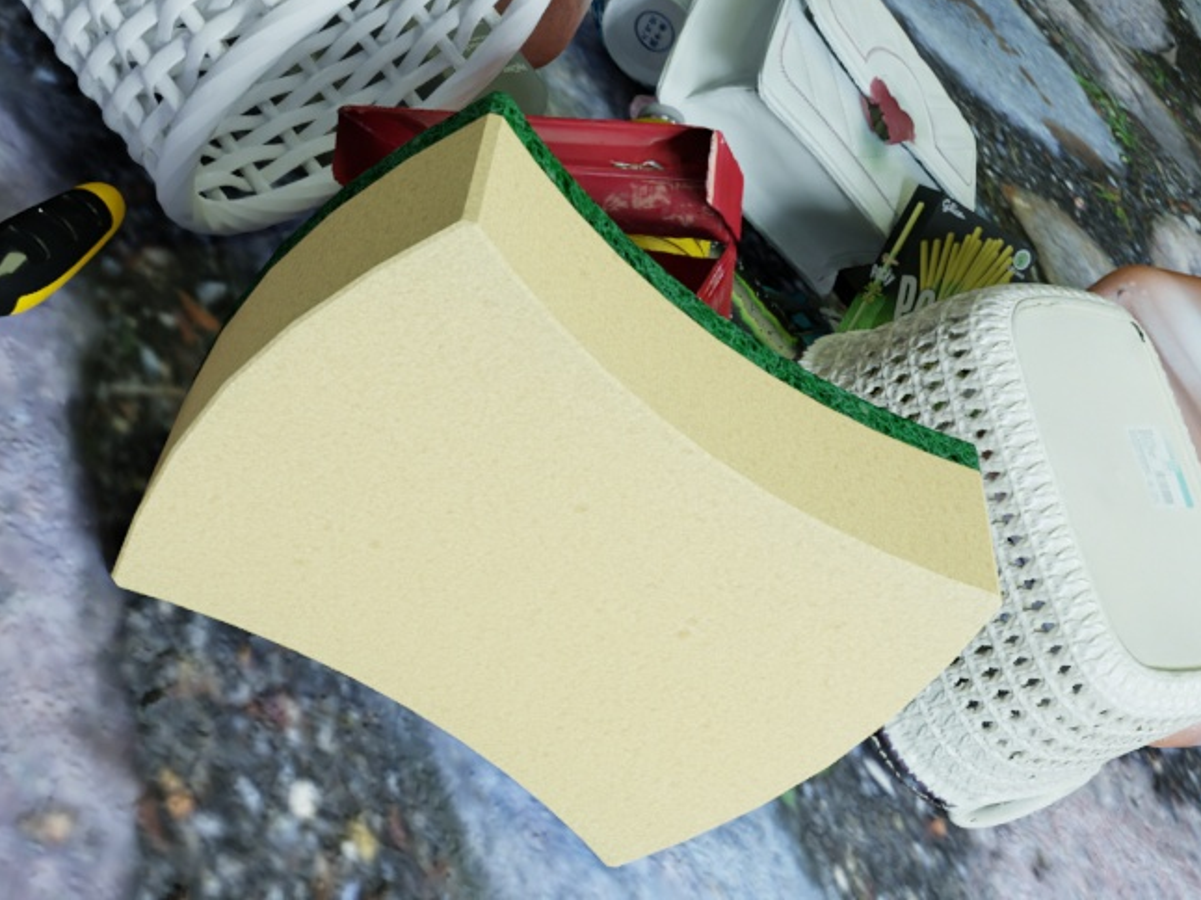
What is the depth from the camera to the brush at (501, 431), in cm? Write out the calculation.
Opposite edges: (254, 284), (866, 739)
Actual size across the view: about 26.0 cm
Apparent size = sqrt((866 - 254)^2 + (739 - 284)^2) = 763 px
Focal length: about 1710 px
Depth = focal length * actual size / apparent size = 1710 * 26.0 / 763 = 58.3 cm
